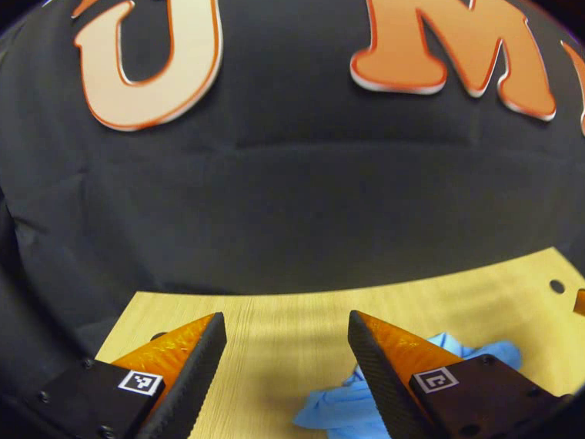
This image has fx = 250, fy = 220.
<question>The spot at pixel <136, 168> or the spot at pixel <94, 343>, which one's closer?</question>
<answer>The spot at pixel <136, 168></answer>
<question>20 cm: is the spot at pixel <286, 202> farther than that from the camera? Yes or no?</question>
<answer>Yes</answer>
<question>What's the distance to the table at <285, 326> from the camera position? Use centimetres.</question>
<answer>40.4 cm</answer>
